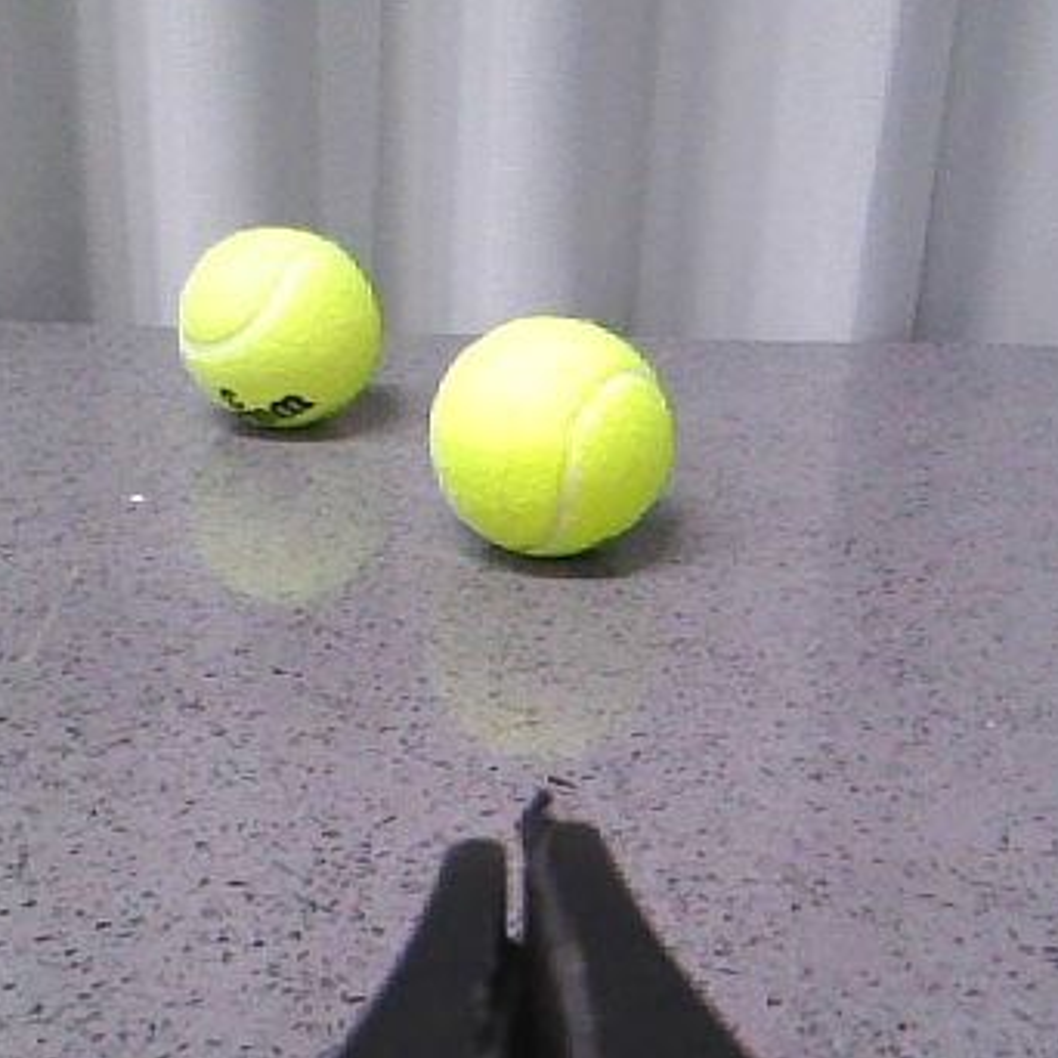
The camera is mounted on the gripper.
please estimate depth for the ball at pixel (552, 419)
Reply in plain English. -> Somewhere near 0.395m.
Confirm or deny: the ball at pixel (552, 419) is wider than 0.047m. -> yes
